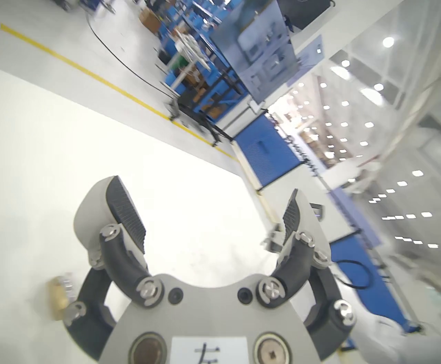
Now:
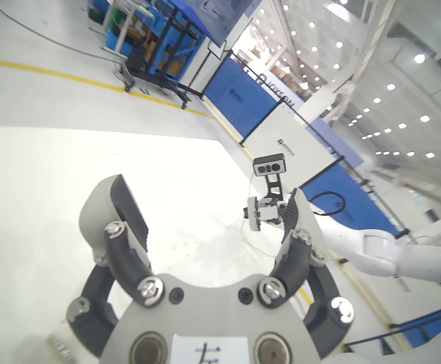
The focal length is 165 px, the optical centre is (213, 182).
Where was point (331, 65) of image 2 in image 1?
[359, 142]
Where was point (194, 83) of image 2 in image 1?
[228, 128]
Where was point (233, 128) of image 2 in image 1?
[253, 175]
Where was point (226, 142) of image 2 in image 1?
[246, 184]
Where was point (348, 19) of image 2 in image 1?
[381, 104]
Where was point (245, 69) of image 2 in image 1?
[276, 127]
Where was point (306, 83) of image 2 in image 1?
[331, 152]
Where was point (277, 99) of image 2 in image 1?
[301, 159]
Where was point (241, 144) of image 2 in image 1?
[258, 191]
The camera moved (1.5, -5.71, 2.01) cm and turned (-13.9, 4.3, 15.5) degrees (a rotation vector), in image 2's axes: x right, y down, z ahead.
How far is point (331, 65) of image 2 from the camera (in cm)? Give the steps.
In image 1: (359, 142)
Lens distortion: too large to triangulate
Depth ≈ 506.6 cm
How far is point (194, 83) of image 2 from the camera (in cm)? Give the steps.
In image 1: (228, 128)
Lens distortion: small
Corrected for the turn = (228, 128) rotated by (13.9, -4.3, -15.5) degrees = (194, 79)
Disparity in y = 79 − 83 = -4 px, too small to triangulate
Depth ≈ 343.0 cm
